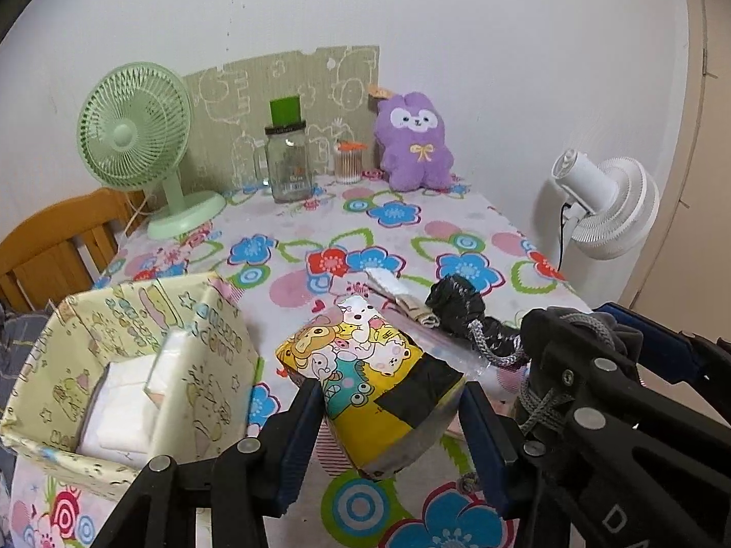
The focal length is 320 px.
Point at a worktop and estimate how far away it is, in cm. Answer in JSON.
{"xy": [412, 223], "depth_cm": 45.0}
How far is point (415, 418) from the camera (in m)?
0.102
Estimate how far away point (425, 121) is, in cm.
51.8
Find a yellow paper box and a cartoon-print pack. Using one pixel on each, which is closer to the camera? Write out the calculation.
Yellow paper box: pixel (129, 350), depth ~ 22.3 cm
Cartoon-print pack: pixel (373, 382), depth ~ 11.3 cm
Comparison: 11.3 < 22.3
Answer: cartoon-print pack
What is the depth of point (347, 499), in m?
0.178
